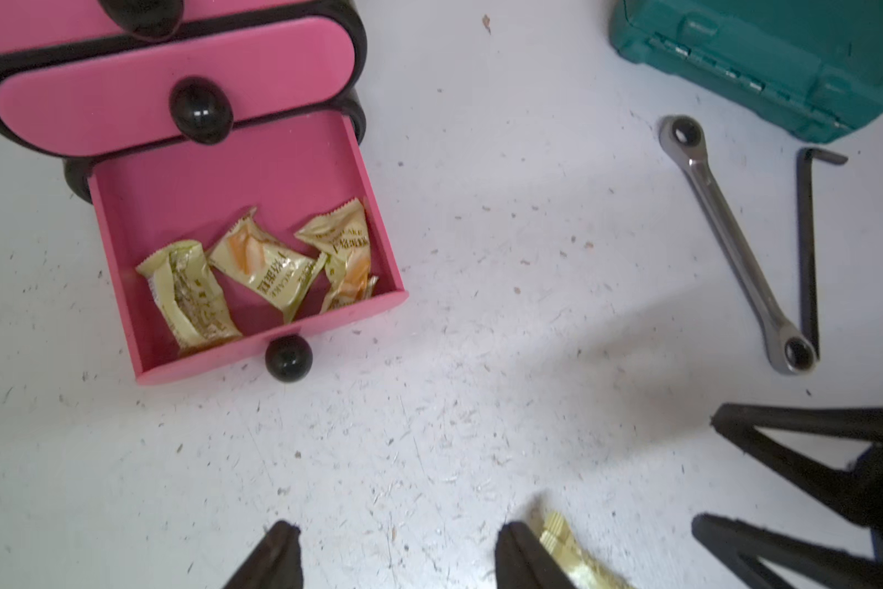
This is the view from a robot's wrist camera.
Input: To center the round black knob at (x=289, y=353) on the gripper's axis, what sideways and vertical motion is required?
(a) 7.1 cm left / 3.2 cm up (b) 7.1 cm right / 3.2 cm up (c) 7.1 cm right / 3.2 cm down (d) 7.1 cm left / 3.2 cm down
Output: d
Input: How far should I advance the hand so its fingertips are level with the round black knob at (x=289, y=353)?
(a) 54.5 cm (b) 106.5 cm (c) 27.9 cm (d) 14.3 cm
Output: d
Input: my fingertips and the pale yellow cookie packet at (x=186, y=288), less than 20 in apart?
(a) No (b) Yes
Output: b
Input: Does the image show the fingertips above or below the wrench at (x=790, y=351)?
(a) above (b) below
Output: b
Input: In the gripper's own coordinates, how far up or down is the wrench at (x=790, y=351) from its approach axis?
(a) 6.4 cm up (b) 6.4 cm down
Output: b
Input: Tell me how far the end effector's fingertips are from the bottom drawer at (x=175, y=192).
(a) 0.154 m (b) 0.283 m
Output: b
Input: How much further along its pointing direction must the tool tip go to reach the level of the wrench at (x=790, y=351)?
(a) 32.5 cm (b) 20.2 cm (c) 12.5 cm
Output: b
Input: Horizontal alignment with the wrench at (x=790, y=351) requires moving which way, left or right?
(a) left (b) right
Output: b
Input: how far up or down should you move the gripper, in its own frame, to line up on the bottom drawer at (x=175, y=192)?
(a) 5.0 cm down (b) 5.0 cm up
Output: b
